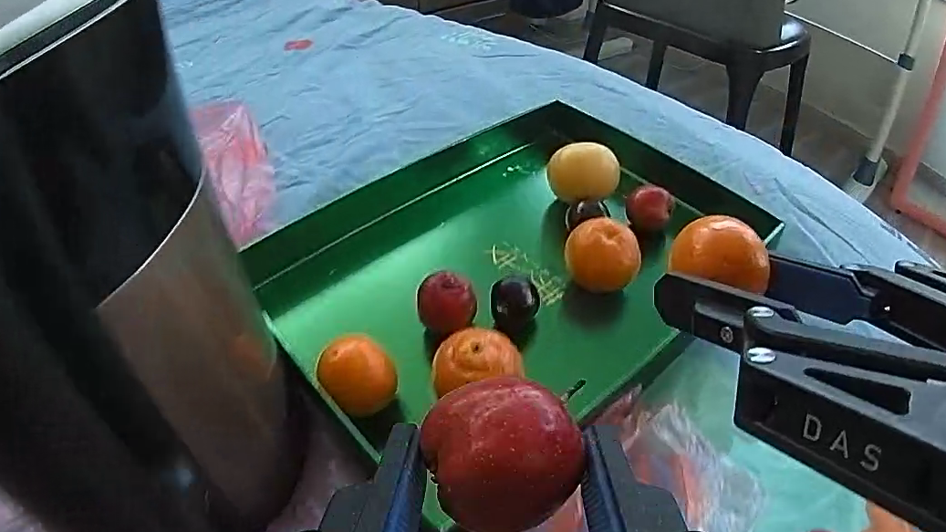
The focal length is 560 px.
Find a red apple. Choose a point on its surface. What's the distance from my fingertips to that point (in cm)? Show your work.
Where the fingertips would meet: at (497, 442), depth ≈ 13.1 cm
Red apple: at (503, 444), depth ≈ 10.3 cm
Ahead = object depth - fingertip depth = 10.3 - 13.1 = -2.8 cm
Right of the fingertips ≈ 0.1 cm
Down from the fingertips ≈ -0.7 cm
Straight-line distance = √(ahead² + right² + down²) = √((-2.8)² + 0.1² + (-0.7)²) = 2.9 cm
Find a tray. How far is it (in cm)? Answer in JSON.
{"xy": [473, 210], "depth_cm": 39.8}
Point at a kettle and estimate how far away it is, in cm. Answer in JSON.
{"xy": [21, 234], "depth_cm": 9.3}
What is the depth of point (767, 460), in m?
0.258
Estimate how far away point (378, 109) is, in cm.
50.8
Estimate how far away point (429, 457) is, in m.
0.110
